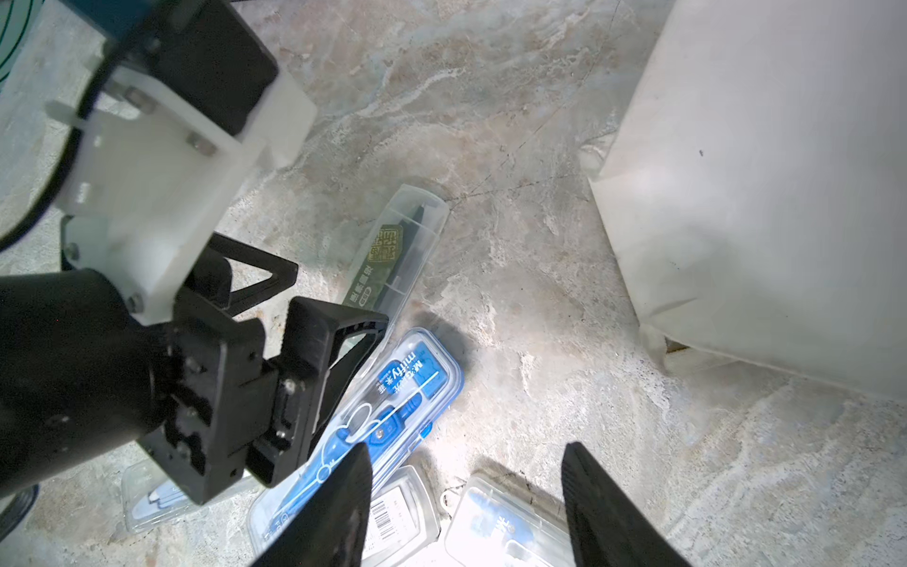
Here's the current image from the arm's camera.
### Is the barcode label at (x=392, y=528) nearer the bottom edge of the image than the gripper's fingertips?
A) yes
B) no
A) yes

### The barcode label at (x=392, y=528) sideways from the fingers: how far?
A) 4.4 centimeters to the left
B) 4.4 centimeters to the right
A) 4.4 centimeters to the left

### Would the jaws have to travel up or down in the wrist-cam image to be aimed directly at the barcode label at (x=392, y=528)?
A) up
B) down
B) down

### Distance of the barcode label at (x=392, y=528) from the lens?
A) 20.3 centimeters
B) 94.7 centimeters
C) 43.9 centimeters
A) 20.3 centimeters

